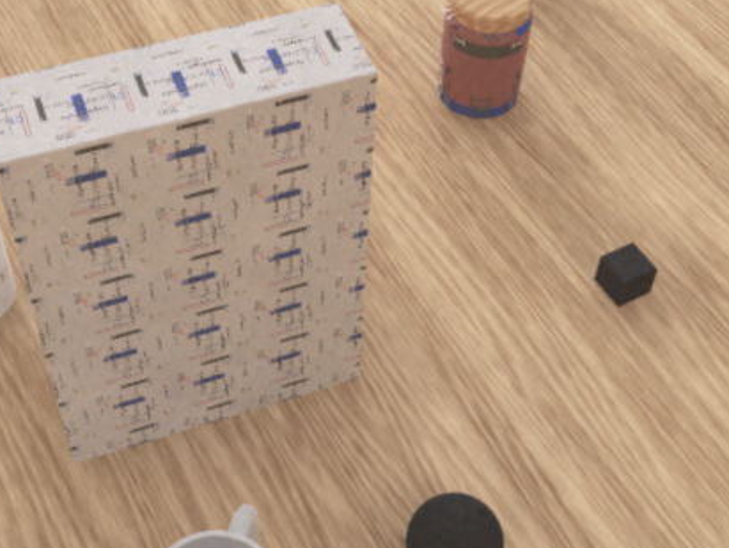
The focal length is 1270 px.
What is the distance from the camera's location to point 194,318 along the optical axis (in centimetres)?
72.6

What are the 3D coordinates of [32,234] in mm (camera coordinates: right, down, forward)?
(-165, -19, 625)

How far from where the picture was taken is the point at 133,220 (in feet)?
2.12

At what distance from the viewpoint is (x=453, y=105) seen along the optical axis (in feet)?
3.25

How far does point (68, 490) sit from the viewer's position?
0.78m

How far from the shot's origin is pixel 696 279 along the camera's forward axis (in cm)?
90.7

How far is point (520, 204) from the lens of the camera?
945 millimetres

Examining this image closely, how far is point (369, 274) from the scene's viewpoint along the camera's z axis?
0.90m

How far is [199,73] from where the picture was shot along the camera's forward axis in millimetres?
623

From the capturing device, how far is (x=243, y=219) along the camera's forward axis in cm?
67.6
